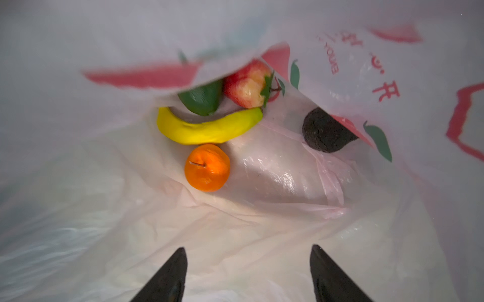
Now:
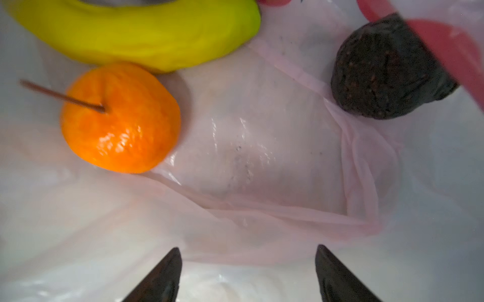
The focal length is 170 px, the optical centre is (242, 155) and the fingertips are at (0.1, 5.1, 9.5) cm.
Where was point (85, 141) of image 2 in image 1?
[197, 179]
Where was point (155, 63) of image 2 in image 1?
[217, 141]
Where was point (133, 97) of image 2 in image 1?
[214, 159]
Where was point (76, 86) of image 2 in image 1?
[190, 156]
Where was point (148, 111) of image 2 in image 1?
[220, 164]
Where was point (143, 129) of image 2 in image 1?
[218, 171]
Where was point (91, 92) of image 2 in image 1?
[199, 159]
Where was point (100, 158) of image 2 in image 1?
[202, 186]
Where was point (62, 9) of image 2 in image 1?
[183, 127]
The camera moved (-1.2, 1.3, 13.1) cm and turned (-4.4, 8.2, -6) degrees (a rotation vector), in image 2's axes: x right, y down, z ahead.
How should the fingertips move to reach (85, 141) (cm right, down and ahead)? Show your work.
In image 1: (197, 179)
Lens distortion: small
Corrected for the turn = (197, 179) rotated by (4.4, -8.2, 6) degrees = (168, 160)
Disparity in x = 168 - 85 = 83 px
Pixels from centre = 168 - 242 = -74 px
Depth = (focal length * move right - pixels from centre * move ahead) / disparity = (170 * (-1.2) - (-74) * 13.1) / 83 = (-204 - (-969.4)) / 83 = 765.4 / 83 = 9.2 cm
Right of the camera = (x - centre x) * depth / focal length = (85 - 242) * 9.2 / 170 = -8.5 cm
Down from the camera = (y - centre y) * depth / focal length = (141 - 155) * 9.2 / 170 = -0.8 cm
Offset = (right, down, depth) - fingertips = (-8.5, -0.8, 9.2) - (0.1, 5.1, 9.5) = (-8.6, -5.9, -0.3) cm
Between the fingers? no
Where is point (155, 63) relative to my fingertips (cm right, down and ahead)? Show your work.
In image 1: (217, 141)
Lens distortion: small
Corrected for the turn = (217, 141) rotated by (4.4, -8.2, 6) degrees = (193, 123)
Disparity in y = 123 - 63 = 60 px
Pixels from centre = 123 - 155 = -32 px
Depth = (focal length * move down - pixels from centre * move ahead) / disparity = (170 * 1.3 - (-32) * 13.1) / 60 = (221 - (-419.2)) / 60 = 640.2 / 60 = 10.7 cm
Right of the camera: about -5.5 cm
Down from the camera: about -5.4 cm
Offset = (right, down, depth) - fingertips = (-5.5, -5.4, 10.7) - (0.1, 5.1, 9.5) = (-5.6, -10.5, 1.2) cm
Between the fingers? no
